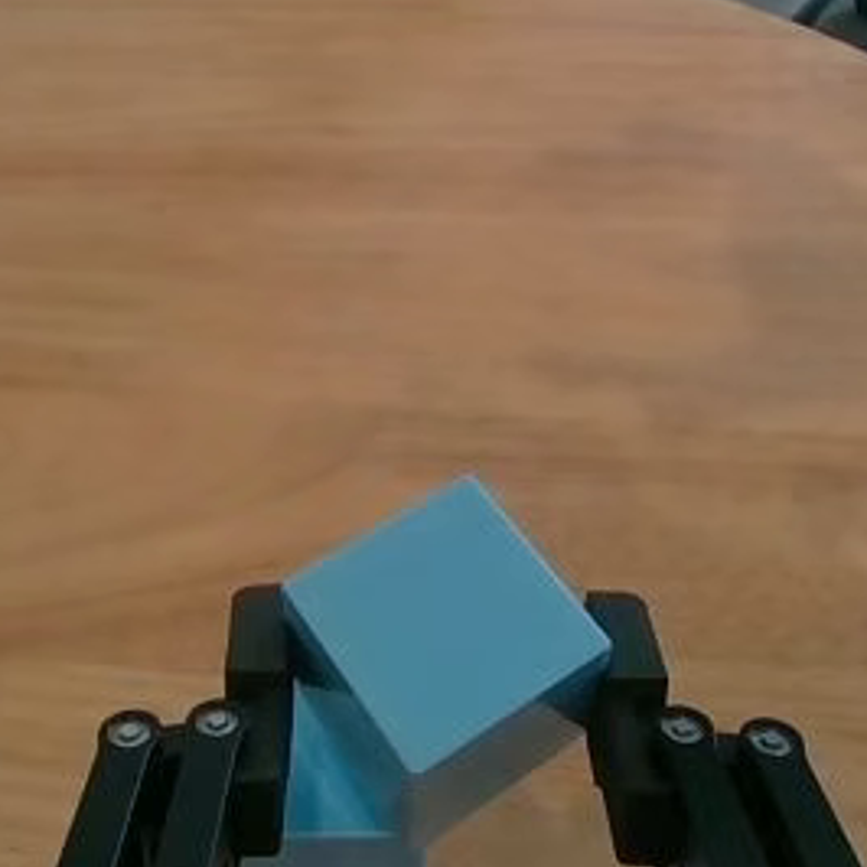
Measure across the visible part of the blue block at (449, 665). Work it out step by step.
Real size: about 3.7 cm
Endpoints: (361, 538), (524, 774)
Size in the image = sqrt((524 - 361)^2 + (774 - 538)^2) = 287 px
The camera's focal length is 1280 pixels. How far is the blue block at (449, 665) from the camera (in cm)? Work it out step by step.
Distance from the camera = focal length * real size / size in the image = 1280 * 3.7 / 287 = 16.5 cm
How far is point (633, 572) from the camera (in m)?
0.276
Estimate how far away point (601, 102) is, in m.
0.397
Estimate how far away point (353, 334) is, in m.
0.333
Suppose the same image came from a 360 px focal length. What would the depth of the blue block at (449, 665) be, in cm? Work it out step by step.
Distance from the camera = focal length * real size / size in the image = 360 * 3.7 / 287 = 4.6 cm
